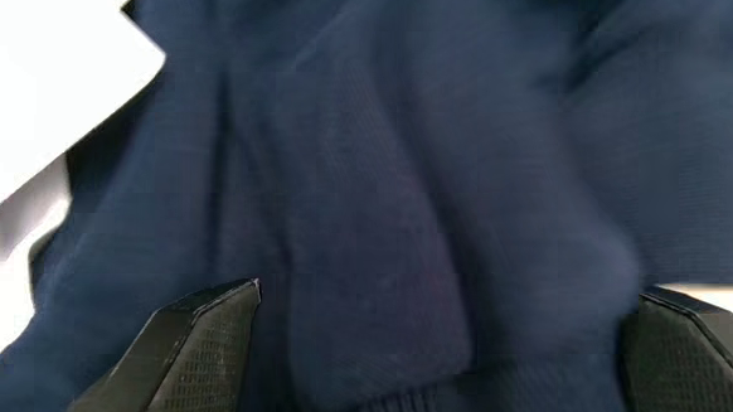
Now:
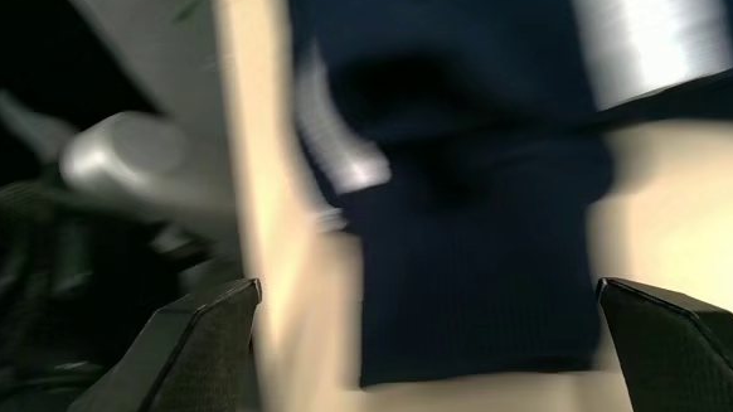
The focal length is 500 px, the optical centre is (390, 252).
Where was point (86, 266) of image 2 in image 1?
out of view
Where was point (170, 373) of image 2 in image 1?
on the gripper
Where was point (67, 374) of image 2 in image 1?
out of view
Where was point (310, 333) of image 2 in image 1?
out of view
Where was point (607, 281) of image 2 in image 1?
on the gripper
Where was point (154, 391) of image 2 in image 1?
on the gripper
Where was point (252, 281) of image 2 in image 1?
on the gripper
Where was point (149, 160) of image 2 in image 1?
out of view
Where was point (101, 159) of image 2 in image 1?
out of view
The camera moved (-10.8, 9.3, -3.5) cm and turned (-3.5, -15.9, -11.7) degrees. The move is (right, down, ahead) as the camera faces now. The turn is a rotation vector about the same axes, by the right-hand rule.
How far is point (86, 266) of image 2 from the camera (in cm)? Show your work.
Same point in image 1: out of view, so can't triangulate
Estimated depth ≈ 29.6 cm
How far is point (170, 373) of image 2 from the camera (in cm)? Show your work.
Same point in image 1: it moves with the camera, so can't triangulate
Estimated depth ≈ 6.4 cm
